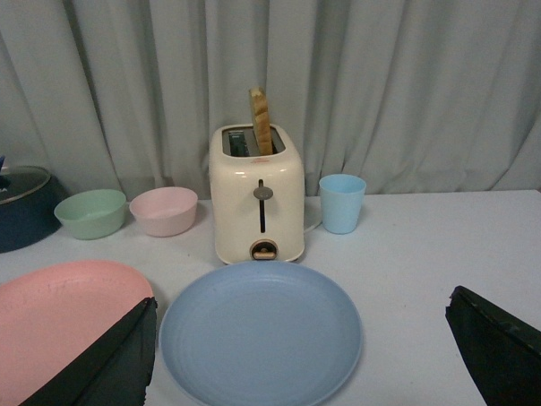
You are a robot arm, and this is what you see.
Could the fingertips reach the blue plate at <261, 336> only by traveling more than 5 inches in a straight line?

Yes

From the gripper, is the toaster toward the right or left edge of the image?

Left

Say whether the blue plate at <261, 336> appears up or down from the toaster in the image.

Down

